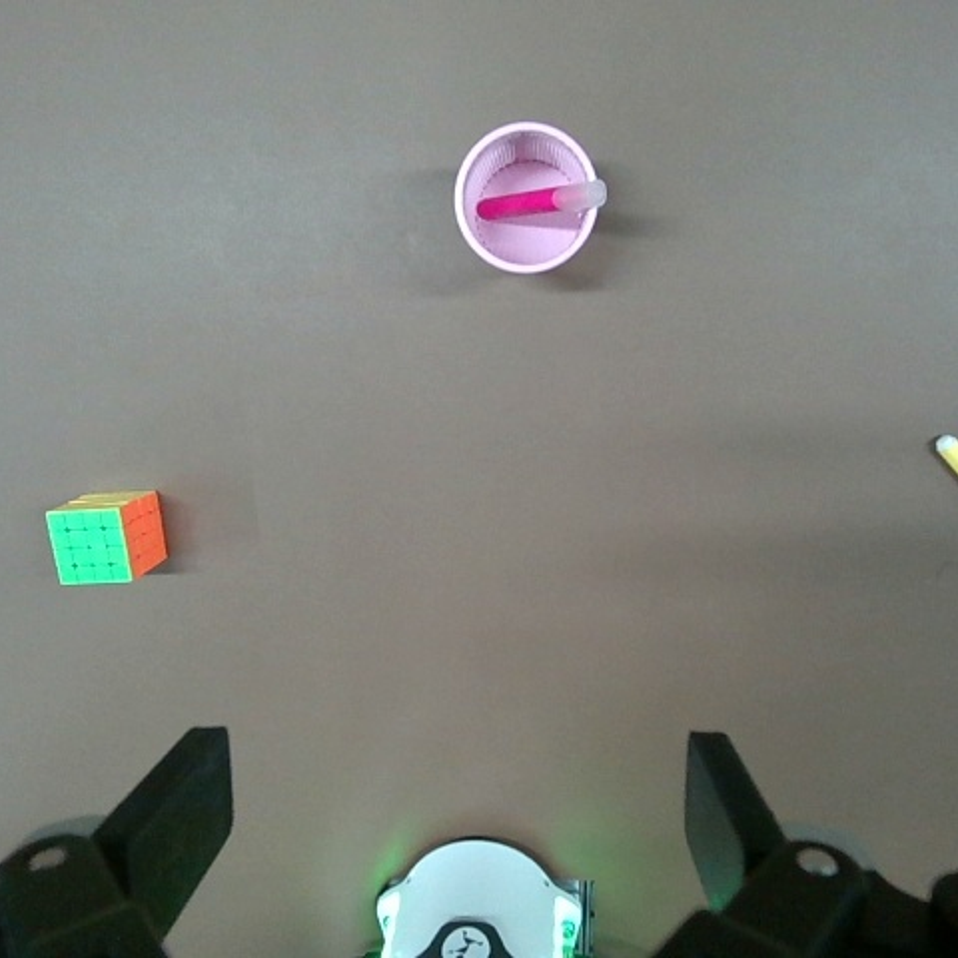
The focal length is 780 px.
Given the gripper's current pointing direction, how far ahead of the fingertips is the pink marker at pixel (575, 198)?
0.331 m or so.

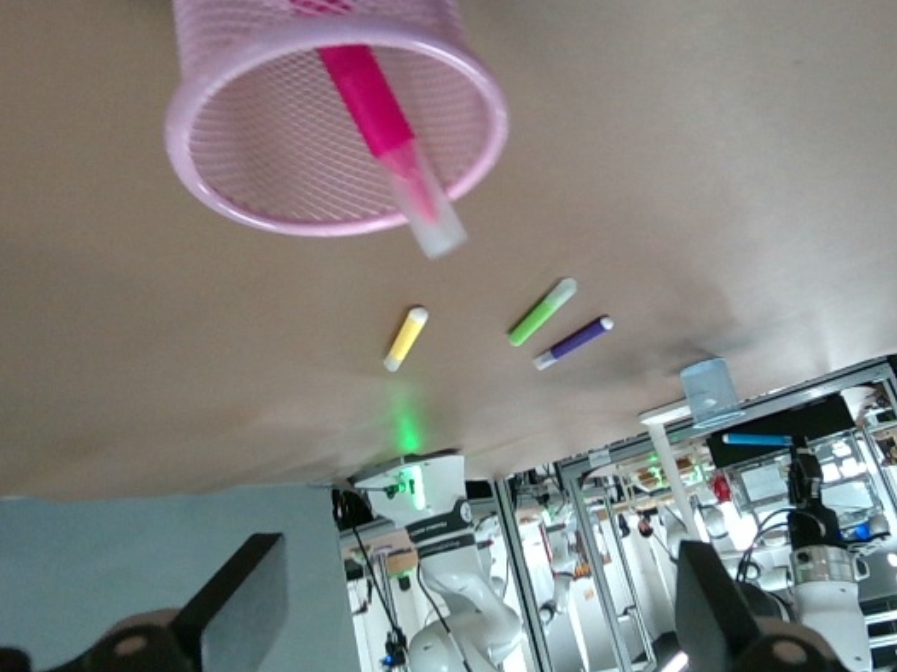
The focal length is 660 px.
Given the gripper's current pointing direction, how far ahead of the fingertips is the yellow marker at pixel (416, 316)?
0.394 m or so.

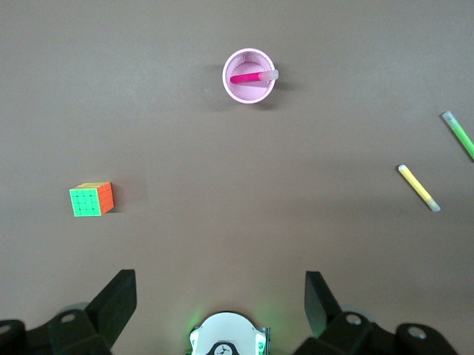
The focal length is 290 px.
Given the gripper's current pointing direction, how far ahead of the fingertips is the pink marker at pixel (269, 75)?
0.330 m or so.

